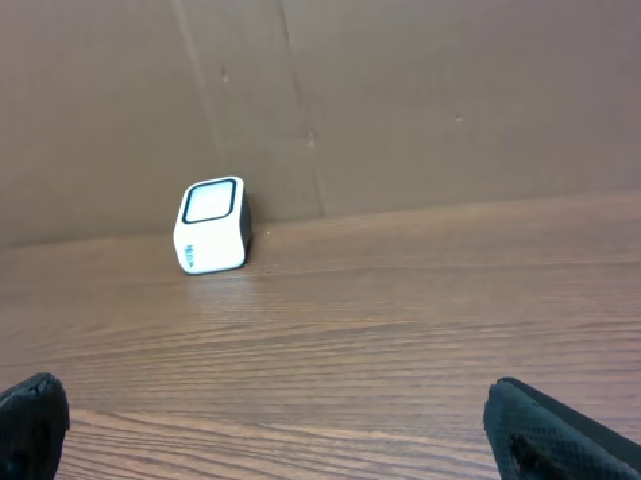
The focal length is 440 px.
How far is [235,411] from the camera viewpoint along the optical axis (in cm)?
34.0

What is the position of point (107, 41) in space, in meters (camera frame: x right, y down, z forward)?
(-0.309, -0.289, 0.602)

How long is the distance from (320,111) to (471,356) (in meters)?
0.371

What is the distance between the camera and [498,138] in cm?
55.7

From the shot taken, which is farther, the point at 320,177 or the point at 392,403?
the point at 320,177

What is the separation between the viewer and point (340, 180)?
62.6cm

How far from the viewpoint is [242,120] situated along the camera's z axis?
2.018 ft

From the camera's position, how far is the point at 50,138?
0.706m

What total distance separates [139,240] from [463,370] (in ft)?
1.861

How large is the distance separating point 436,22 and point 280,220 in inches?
13.32

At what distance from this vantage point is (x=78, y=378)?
16.21 inches

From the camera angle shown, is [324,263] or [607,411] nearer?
[607,411]

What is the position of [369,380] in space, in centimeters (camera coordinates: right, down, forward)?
(3.7, 11.0, 34.6)

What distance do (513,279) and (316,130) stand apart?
31.4 cm

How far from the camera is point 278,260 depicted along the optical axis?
1.819 ft

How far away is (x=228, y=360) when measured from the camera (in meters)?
0.396

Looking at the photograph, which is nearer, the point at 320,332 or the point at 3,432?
the point at 3,432

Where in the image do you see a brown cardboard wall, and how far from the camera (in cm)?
(419, 91), 54.9 cm
